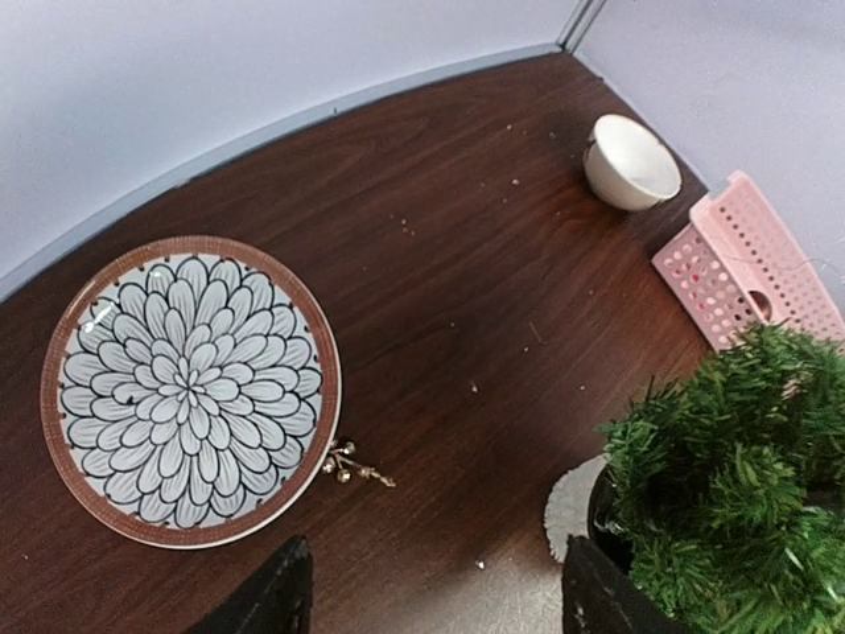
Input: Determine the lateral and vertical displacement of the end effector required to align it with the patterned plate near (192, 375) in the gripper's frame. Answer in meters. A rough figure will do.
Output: 0.17 meters left and 0.05 meters down.
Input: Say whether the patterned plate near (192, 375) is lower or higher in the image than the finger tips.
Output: Higher.
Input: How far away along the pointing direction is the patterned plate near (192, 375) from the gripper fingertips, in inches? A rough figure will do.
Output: 7 inches.
